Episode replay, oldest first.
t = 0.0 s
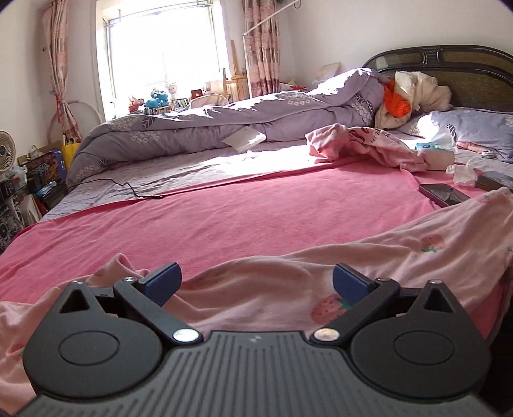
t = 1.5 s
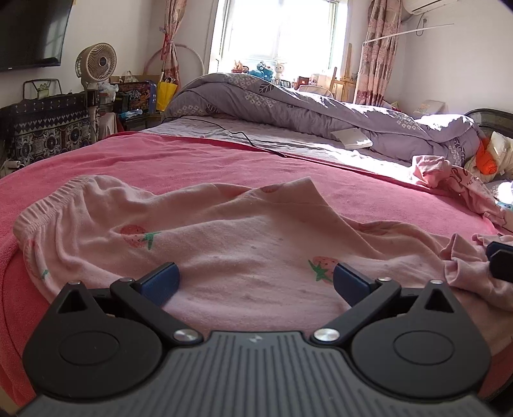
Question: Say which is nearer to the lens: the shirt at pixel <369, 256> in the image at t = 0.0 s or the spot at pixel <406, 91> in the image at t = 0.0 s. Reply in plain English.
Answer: Of the spot at pixel <406, 91> in the image at t = 0.0 s and the shirt at pixel <369, 256> in the image at t = 0.0 s, the one nearer the lens is the shirt at pixel <369, 256> in the image at t = 0.0 s.

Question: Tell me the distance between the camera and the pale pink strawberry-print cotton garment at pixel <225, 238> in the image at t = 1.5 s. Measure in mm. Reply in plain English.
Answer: The depth of the pale pink strawberry-print cotton garment at pixel <225, 238> in the image at t = 1.5 s is 179 millimetres.

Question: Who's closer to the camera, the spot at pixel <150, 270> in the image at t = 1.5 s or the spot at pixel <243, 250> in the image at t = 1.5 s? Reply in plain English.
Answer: Comparing how far the spot at pixel <150, 270> in the image at t = 1.5 s and the spot at pixel <243, 250> in the image at t = 1.5 s are from the camera, the nearer is the spot at pixel <150, 270> in the image at t = 1.5 s.

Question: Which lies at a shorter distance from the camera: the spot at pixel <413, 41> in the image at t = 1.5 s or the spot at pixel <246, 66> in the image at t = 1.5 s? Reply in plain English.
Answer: In the comparison between the spot at pixel <413, 41> in the image at t = 1.5 s and the spot at pixel <246, 66> in the image at t = 1.5 s, the closer to the camera is the spot at pixel <413, 41> in the image at t = 1.5 s.

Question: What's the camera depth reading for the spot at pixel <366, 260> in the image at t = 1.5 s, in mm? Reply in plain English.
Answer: The camera's distance to the spot at pixel <366, 260> in the image at t = 1.5 s comes out to 179 millimetres.

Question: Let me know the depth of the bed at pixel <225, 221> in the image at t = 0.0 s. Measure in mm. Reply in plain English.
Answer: In camera coordinates, the bed at pixel <225, 221> in the image at t = 0.0 s has a depth of 365 millimetres.

